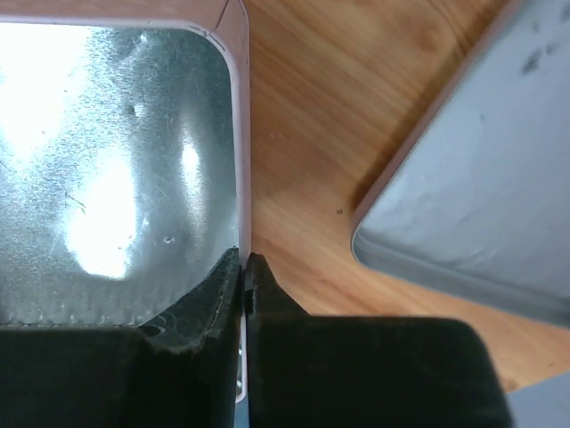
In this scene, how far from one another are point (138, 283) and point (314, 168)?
0.372 ft

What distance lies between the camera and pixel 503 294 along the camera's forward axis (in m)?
0.22

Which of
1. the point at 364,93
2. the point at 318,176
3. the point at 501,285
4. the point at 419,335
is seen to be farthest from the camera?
the point at 501,285

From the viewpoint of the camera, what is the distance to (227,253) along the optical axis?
5.31 inches

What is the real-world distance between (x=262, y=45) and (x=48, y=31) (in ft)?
0.23

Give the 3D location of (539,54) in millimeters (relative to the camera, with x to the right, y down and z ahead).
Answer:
(83, -52, 130)

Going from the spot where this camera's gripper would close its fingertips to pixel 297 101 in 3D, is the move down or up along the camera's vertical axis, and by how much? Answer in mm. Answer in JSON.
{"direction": "up", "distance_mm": 59}

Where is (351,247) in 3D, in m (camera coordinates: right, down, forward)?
(0.030, 0.015, 0.180)

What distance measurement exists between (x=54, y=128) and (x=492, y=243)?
20.3 centimetres

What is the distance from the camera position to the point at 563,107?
14.5cm

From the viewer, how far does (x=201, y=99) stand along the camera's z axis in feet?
0.45

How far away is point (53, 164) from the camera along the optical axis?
0.15m

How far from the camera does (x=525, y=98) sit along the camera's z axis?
0.462 ft

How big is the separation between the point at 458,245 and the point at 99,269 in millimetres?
182

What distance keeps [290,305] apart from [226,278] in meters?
0.03

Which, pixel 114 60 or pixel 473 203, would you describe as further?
pixel 473 203

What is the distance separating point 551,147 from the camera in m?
0.16

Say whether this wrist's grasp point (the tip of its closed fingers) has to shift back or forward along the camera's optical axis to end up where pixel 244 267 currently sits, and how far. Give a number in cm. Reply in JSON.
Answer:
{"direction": "back", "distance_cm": 2.6}

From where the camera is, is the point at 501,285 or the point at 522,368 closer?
the point at 501,285

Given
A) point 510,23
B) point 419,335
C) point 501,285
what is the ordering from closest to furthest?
point 419,335, point 510,23, point 501,285

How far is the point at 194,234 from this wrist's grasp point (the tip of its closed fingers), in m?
0.04

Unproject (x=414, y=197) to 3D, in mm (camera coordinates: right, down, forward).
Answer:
(56, -7, 170)

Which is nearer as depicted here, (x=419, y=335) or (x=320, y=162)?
(x=419, y=335)

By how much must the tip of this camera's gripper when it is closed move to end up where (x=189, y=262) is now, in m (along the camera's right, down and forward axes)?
(-0.032, 0.007, 0.039)

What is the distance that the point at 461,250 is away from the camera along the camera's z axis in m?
0.20

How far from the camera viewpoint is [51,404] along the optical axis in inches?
1.12
